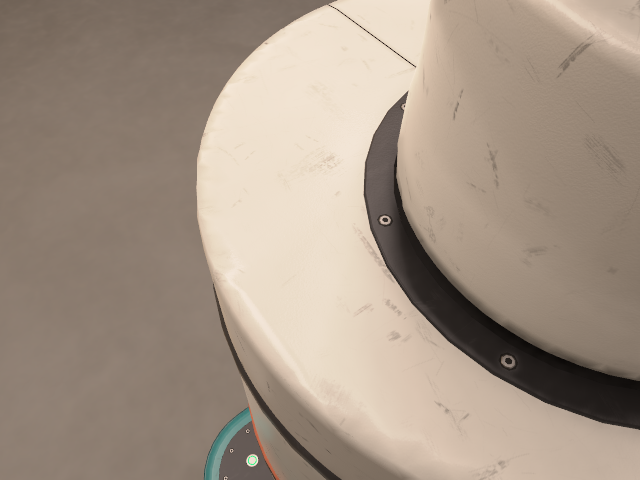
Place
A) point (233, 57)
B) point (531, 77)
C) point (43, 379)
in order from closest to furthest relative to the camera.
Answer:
point (531, 77)
point (43, 379)
point (233, 57)

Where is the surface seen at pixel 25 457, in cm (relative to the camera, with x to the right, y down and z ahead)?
(-62.8, 46.4, 108.5)

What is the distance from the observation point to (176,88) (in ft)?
5.844

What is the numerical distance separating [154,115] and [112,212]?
0.414 m

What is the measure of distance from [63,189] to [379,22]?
1.468m

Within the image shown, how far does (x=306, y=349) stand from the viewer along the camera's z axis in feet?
0.546

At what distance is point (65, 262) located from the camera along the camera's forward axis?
136.4 centimetres

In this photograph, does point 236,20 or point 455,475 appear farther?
point 236,20

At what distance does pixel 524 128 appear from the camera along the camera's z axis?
0.116m

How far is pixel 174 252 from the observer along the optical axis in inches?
54.75

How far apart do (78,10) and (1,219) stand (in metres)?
1.052

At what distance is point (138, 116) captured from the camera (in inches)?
66.75

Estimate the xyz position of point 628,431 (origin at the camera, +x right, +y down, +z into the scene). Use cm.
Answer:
(9.3, 5.8, 15.4)

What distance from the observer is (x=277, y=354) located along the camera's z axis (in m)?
0.166

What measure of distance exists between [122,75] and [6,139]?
0.442 metres

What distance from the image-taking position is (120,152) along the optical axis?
160.0cm

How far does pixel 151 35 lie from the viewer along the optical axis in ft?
6.414

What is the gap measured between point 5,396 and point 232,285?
4.072ft

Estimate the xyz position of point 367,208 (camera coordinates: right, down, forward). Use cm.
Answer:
(1.9, -1.2, 19.9)

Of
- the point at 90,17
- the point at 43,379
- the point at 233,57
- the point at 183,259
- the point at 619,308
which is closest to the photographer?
the point at 619,308

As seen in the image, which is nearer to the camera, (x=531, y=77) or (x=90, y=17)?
(x=531, y=77)

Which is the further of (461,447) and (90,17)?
(90,17)

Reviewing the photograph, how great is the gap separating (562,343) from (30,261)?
58.26 inches
